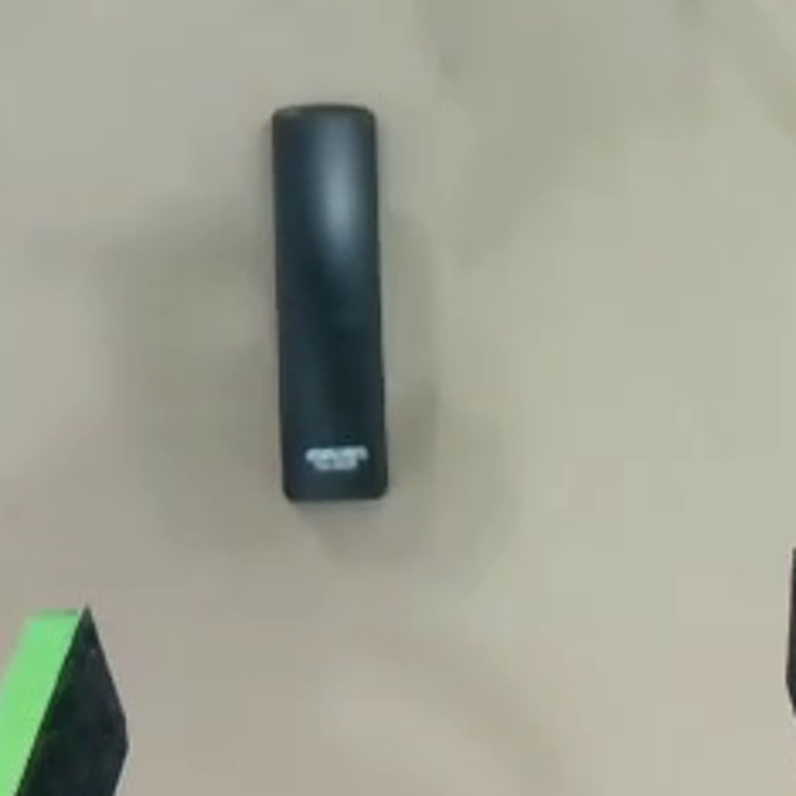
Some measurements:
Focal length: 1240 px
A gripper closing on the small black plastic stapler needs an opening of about 28 millimetres.
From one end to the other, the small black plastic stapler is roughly 110 millimetres.
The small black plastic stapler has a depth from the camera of 331 millimetres.
